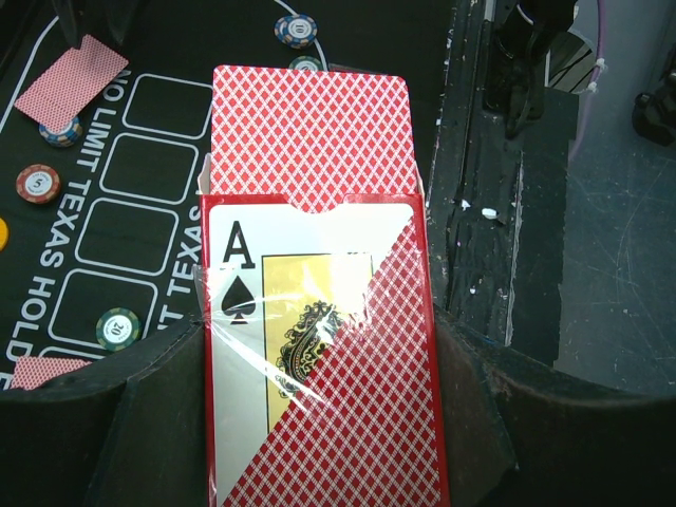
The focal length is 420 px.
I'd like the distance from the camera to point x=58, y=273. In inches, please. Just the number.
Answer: 16.3
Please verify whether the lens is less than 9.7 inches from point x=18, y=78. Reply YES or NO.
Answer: NO.
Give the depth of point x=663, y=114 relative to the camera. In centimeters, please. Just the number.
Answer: 45.3
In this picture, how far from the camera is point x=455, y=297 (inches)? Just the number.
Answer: 17.2
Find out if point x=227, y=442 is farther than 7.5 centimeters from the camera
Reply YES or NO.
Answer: YES.
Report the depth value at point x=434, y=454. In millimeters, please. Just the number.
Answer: 114
